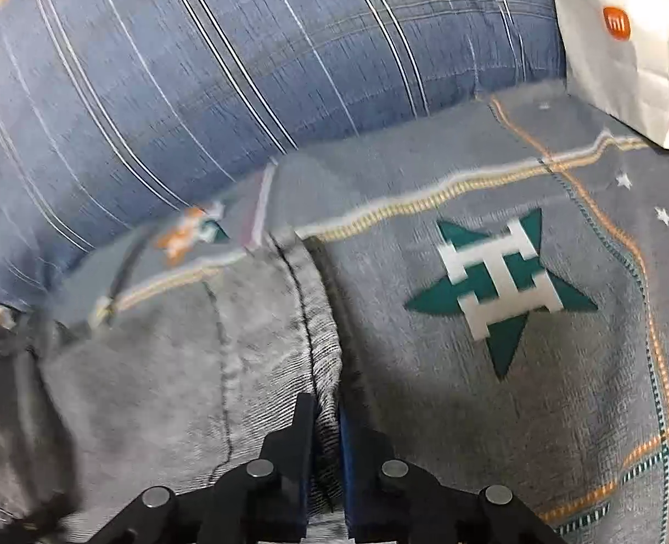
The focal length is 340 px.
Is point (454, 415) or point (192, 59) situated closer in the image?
point (454, 415)

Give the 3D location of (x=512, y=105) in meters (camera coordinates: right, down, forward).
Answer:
(0.188, -0.182, 0.294)

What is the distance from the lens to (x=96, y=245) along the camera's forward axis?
0.393 metres

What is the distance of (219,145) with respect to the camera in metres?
0.349

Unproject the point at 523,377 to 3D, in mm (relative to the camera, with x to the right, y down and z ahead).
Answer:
(98, 51, 148)

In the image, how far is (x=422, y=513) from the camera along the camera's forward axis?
0.198ft

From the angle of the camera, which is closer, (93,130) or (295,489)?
(295,489)

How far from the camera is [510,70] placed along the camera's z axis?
31.0 centimetres

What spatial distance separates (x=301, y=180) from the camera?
307mm

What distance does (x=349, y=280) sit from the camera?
21.4 cm

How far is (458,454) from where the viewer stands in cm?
13.8

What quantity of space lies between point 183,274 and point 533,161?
0.308m

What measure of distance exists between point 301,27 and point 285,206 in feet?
0.641

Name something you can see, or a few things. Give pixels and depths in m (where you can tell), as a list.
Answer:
- white paper bag (634, 37)
- grey sheet (590, 366): 0.136 m
- pant leg (260, 343)
- big blue plaid pillow (260, 54): 0.292 m

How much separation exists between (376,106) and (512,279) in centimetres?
25.0

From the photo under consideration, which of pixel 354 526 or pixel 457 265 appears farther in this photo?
pixel 457 265

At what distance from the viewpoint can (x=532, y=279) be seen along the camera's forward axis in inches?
6.89
